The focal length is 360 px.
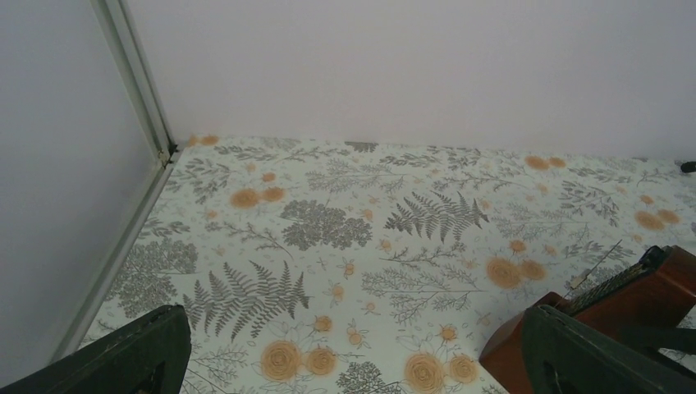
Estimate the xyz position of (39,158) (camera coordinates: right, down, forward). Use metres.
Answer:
(-0.325, -0.040, 0.369)

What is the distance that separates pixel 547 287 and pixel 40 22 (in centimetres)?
64.1

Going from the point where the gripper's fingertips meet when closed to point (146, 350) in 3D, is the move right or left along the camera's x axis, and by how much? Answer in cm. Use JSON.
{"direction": "left", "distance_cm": 4.6}

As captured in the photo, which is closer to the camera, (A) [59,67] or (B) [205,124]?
(A) [59,67]

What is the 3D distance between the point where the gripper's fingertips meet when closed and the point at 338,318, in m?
0.317

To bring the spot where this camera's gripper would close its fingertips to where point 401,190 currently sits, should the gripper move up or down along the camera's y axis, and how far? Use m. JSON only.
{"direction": "up", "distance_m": 0.044}

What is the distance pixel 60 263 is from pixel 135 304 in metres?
0.103

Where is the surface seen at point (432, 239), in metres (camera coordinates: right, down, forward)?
(0.114, 0.059, 0.483)

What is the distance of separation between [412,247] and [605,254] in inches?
10.62

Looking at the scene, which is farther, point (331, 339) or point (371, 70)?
point (371, 70)

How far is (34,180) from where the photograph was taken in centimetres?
36.3

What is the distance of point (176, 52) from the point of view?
0.515 meters

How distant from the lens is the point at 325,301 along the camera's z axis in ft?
1.338

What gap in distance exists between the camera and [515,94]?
0.565 metres

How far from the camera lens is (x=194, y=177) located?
0.537 metres

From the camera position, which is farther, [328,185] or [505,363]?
[328,185]

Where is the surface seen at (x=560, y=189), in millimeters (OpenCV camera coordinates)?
(345, -11, 575)

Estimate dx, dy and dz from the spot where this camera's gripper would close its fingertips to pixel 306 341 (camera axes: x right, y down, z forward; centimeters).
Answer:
(-4.7, 11.8, 27.8)

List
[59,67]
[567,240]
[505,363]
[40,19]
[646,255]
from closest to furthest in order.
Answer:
[646,255] → [505,363] → [40,19] → [59,67] → [567,240]

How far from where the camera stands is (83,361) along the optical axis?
63 millimetres

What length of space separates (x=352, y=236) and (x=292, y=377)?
18.9 centimetres

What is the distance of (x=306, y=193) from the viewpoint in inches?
20.89

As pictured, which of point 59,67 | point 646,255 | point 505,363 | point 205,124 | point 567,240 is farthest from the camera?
point 205,124

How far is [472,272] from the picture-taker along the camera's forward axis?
17.70 inches

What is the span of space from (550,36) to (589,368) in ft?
1.824

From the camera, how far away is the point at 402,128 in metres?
0.612

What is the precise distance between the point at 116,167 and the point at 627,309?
1.947 ft
